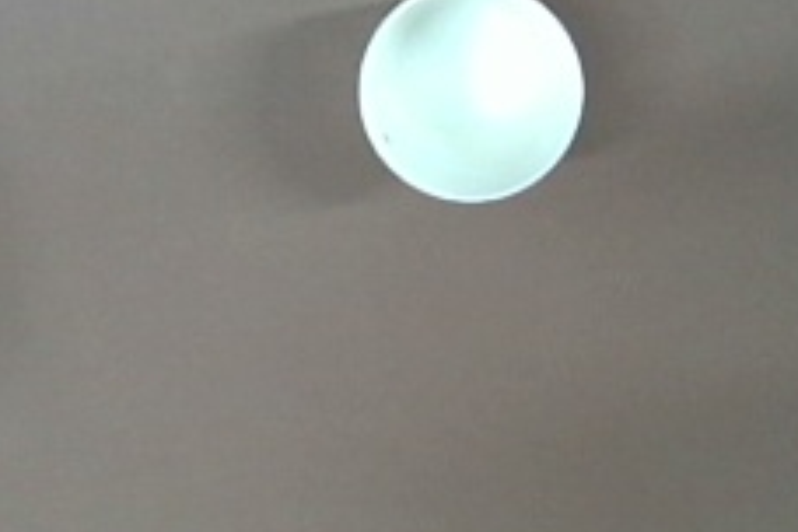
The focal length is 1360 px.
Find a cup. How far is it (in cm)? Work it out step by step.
Position in the image: (474, 92)
Endpoints: (358, 91), (582, 91)
Span in pixels = 582 - 358 = 224 px
Actual span ~ 7.6 cm
Distance from the camera = focal length * actual span / span in pixels = 1360 * 7.6 / 224 = 46.1 cm
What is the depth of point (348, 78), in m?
0.550
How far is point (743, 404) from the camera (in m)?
0.564
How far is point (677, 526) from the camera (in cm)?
57.5
